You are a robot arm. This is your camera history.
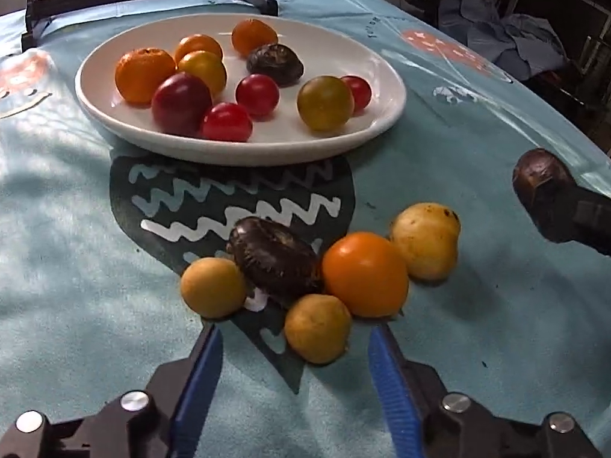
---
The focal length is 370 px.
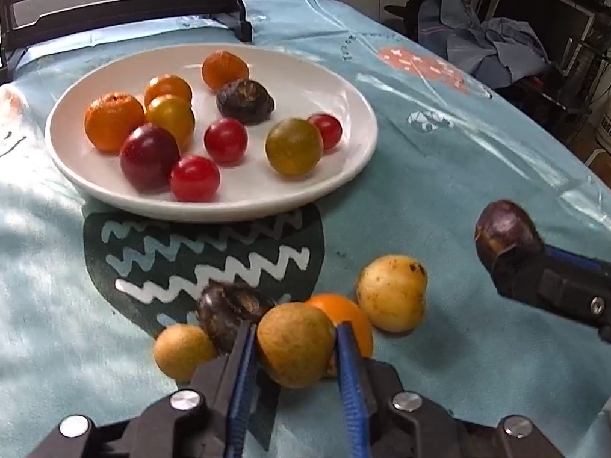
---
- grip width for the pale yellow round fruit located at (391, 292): 4 centimetres
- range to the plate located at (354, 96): 30 centimetres
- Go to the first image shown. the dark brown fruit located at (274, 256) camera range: 15 centimetres
